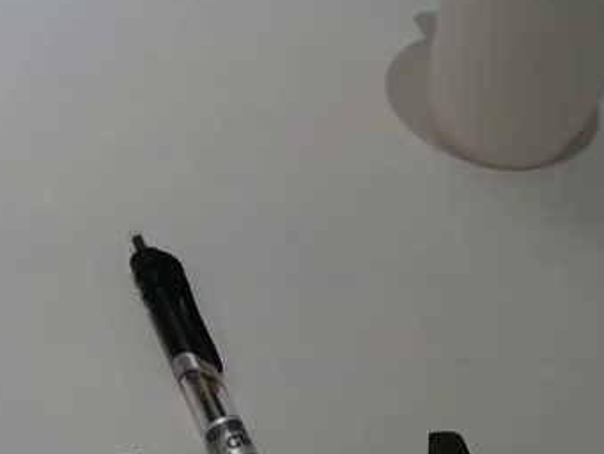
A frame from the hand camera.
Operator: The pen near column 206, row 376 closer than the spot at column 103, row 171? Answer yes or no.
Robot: yes
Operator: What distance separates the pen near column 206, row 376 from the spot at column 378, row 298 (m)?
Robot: roughly 0.066m
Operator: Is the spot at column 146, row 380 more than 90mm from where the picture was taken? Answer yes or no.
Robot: yes
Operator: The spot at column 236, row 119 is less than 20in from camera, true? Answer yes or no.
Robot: yes
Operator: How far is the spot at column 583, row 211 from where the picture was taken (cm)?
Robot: roughly 27.7cm
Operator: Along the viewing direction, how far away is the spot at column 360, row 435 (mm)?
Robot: roughly 206mm
